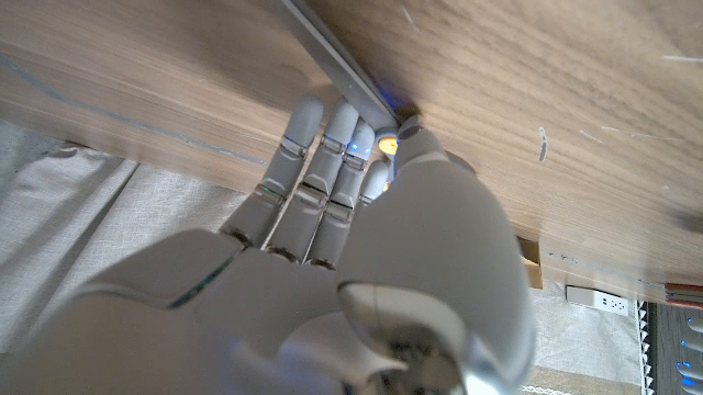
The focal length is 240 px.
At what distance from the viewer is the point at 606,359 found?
0.756 m

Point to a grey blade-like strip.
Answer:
(335, 66)

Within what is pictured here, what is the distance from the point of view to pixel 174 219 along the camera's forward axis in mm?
488

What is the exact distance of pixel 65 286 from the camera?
412 millimetres

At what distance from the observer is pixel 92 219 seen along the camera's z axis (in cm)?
44.6

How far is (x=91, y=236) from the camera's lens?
439 mm

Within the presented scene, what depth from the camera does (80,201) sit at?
0.441m

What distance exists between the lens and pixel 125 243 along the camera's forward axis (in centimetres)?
45.4

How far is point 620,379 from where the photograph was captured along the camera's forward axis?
2.466 feet
